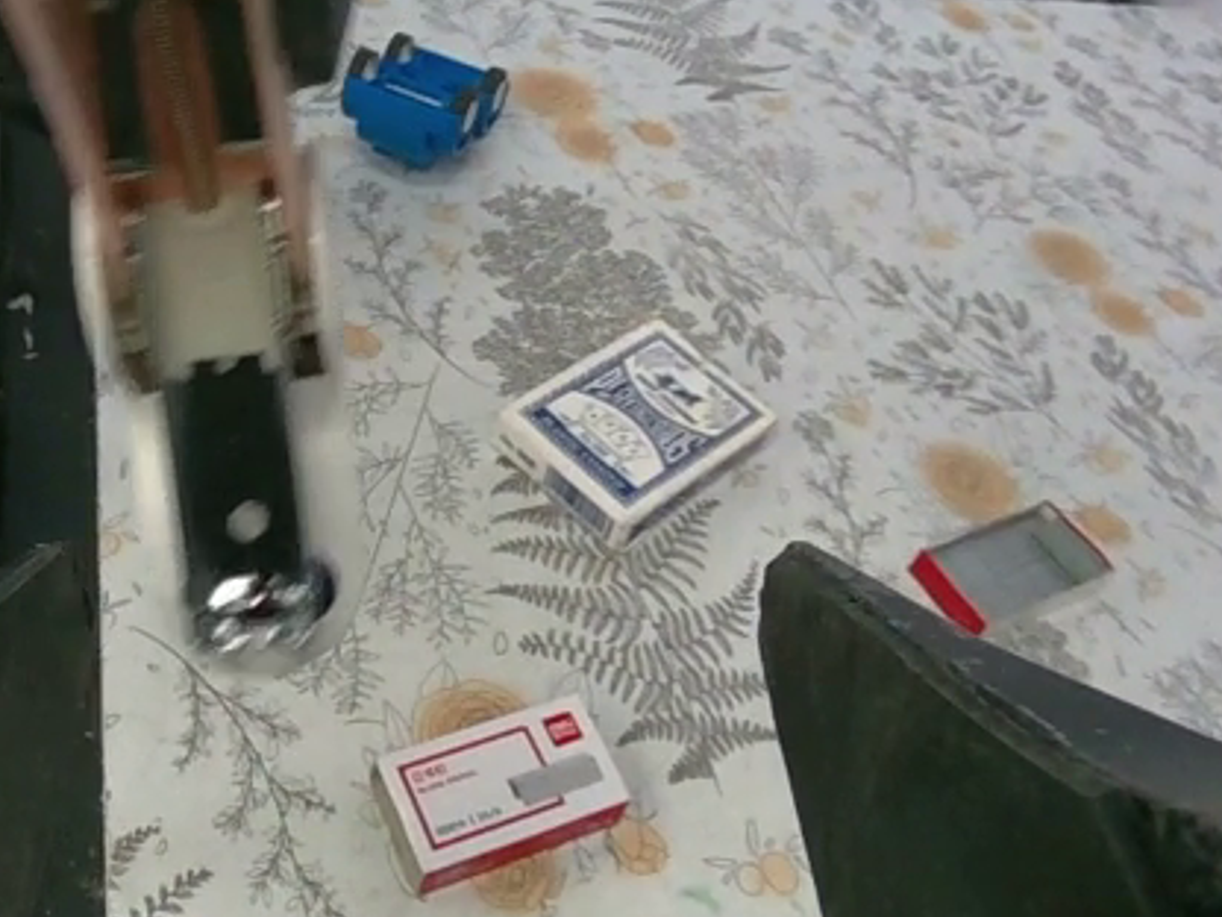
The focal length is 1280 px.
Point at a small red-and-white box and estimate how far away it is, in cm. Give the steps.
Position in the image: (494, 792)
Edges: (392, 829), (612, 755)
Size in pixels = sqrt((612 - 392)^2 + (829 - 755)^2) = 232 px
Physical size: about 7.0 cm
Depth = focal length * physical size / size in pixels = 1280 * 7.0 / 232 = 38.6 cm
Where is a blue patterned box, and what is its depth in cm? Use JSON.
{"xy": [635, 424], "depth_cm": 47.1}
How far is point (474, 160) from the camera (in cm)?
59.8
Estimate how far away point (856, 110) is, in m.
0.68
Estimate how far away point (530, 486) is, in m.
0.47
